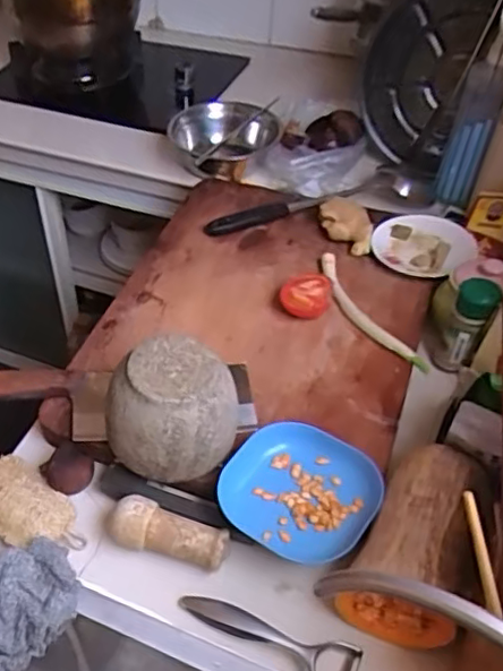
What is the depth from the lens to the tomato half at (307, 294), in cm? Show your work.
Edge pixels: (276, 297), (331, 297)
True size across the line of sight ≈ 6.3 cm
Apparent size = 331 − 276 = 55 px
Focal length ≈ 660 px
Depth = focal length × true size ÷ apparent size = 660 × 6.3 ÷ 55 = 75.6 cm
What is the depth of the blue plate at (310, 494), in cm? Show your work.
Edge pixels: (238, 448), (365, 533)
True size across the line of sight ≈ 13.7 cm
Apparent size = √((365 − 238)² + (533 − 448)²) = 153 px
Depth = focal length × true size ÷ apparent size = 660 × 13.7 ÷ 153 = 59.1 cm
